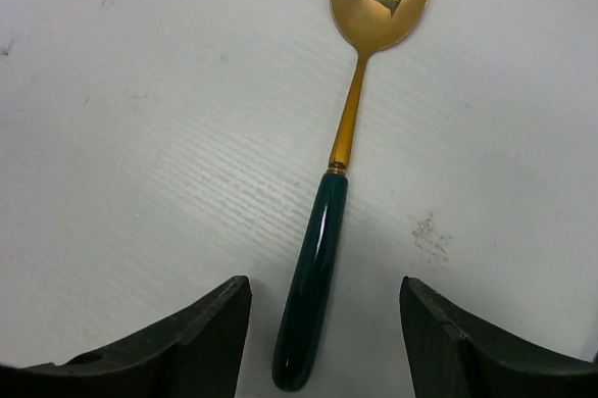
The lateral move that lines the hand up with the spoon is 2 cm right.
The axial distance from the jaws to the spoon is 8 cm.
